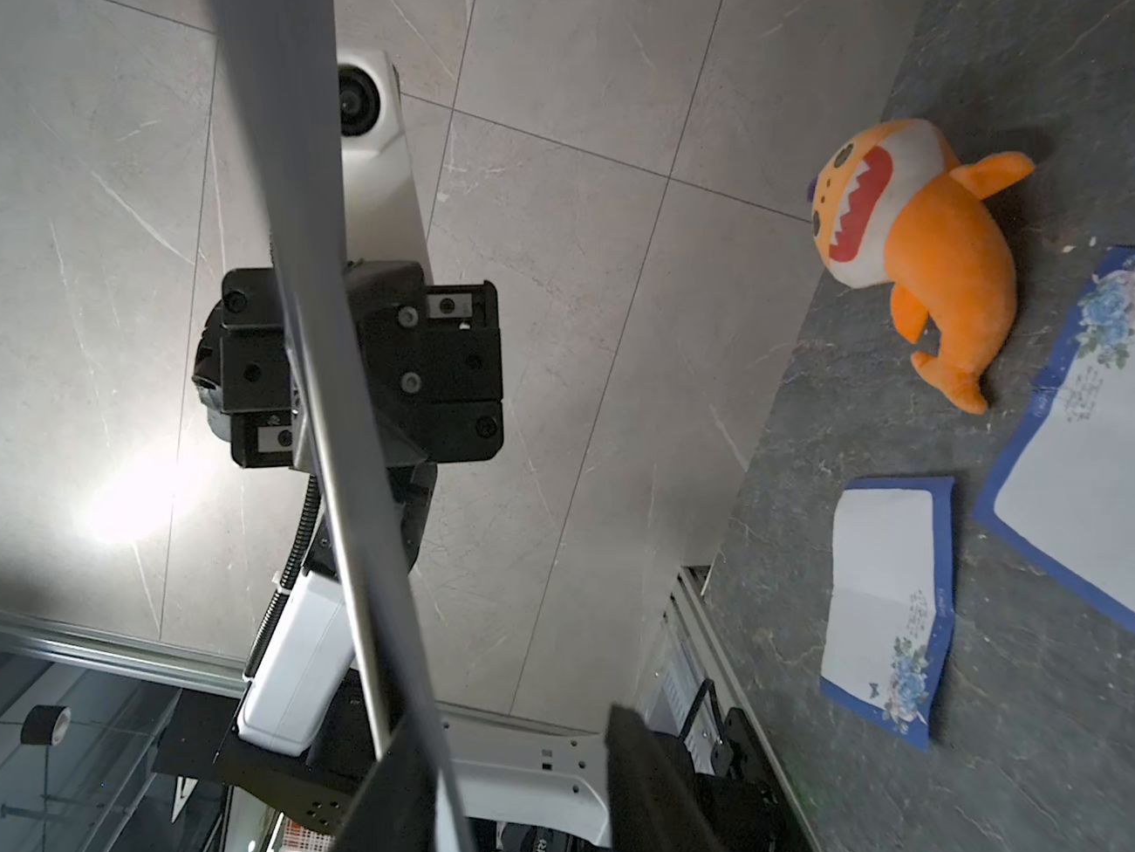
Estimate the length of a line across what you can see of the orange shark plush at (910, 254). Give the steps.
True size ≈ 15.0 cm
Opposite edges: (813, 225), (1015, 287)
Size in pixels = √((1015 - 813)² + (287 - 225)²) = 211 px
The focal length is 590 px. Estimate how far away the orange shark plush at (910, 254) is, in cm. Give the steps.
Distance = focal length × true size / size in pixels = 590 × 15.0 / 211 = 41.9 cm
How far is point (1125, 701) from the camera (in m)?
0.29
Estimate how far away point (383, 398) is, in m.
0.20
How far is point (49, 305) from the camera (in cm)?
66.3
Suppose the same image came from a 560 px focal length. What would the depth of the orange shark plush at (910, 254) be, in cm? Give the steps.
Distance = focal length × true size / size in pixels = 560 × 15.0 / 211 = 39.8 cm
